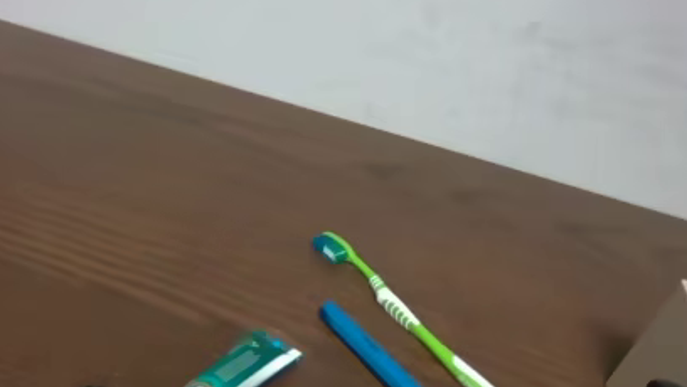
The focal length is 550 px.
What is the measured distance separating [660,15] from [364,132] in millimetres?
311

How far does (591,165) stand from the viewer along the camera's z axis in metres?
0.594

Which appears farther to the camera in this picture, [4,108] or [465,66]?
[465,66]

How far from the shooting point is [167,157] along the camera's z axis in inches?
18.64

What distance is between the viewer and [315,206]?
459 mm

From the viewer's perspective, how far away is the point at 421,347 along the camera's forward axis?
34.3 centimetres

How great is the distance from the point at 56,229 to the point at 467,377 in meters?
0.280

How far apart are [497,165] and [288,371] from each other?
1.293 feet

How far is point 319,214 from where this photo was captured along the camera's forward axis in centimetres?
45.0

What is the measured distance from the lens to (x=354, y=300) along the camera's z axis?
36.9cm

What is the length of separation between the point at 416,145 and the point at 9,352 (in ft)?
1.436

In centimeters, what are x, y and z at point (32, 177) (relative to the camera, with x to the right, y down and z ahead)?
(-22.7, -1.1, 40.9)

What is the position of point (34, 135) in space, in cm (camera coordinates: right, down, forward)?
(-25.3, -4.7, 45.9)

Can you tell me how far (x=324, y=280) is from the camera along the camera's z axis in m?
0.380

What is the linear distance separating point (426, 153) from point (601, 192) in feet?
0.675

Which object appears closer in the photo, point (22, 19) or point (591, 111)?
point (591, 111)

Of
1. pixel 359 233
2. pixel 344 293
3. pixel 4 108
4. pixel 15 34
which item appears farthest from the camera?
pixel 15 34

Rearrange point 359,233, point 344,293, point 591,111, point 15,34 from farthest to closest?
point 15,34, point 591,111, point 359,233, point 344,293

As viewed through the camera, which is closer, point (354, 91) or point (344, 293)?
point (344, 293)

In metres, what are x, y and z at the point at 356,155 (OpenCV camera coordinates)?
(0.013, -0.038, 0.556)

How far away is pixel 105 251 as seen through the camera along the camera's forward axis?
0.358 meters

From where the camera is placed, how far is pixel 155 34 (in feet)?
2.035

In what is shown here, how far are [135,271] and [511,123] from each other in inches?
16.34
